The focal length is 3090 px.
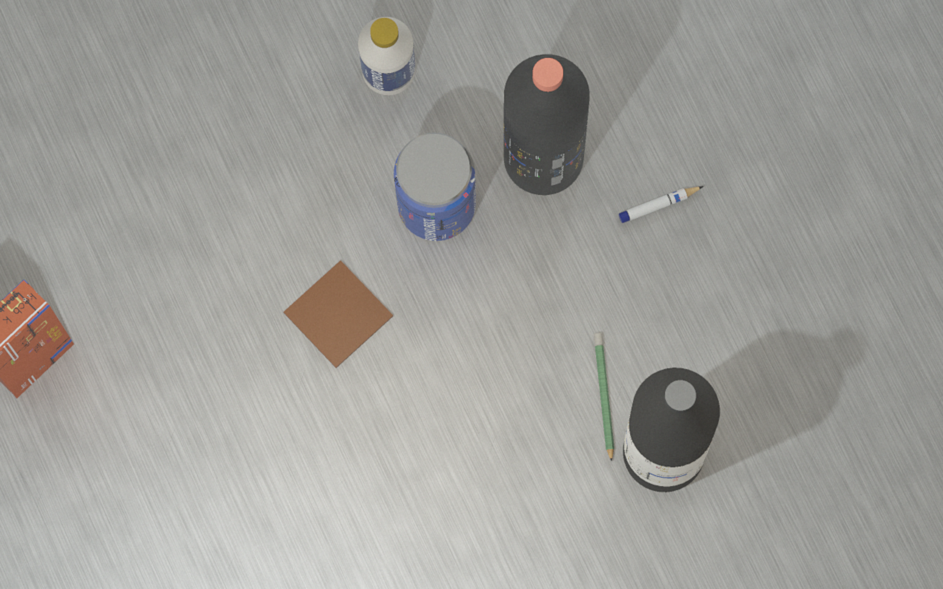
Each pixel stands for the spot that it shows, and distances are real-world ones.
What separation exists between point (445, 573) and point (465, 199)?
39.8 cm

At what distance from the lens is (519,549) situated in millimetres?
3286

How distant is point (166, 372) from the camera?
333.3 centimetres

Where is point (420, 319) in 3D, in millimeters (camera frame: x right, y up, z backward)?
(-55, -27, -3343)

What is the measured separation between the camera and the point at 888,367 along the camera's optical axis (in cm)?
332.7

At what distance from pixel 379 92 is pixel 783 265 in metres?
0.48

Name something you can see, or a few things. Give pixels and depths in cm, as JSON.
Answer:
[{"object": "pencil", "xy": [604, 394], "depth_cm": 331.4}, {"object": "jar", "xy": [435, 186], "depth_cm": 322.4}]

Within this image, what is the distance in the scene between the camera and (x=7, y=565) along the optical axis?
3.29 meters

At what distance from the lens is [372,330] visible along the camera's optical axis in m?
3.33

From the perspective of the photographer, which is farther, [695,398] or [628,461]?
[628,461]

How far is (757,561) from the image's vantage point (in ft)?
10.76

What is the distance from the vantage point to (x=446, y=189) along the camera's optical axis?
3.22 m

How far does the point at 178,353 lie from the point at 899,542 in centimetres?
79.7

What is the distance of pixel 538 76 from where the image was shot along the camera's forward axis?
3.08 metres

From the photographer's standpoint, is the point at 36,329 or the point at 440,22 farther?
the point at 440,22

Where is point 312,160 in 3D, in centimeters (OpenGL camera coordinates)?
(-17.4, 14.7, -338.5)

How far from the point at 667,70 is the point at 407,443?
50.5cm
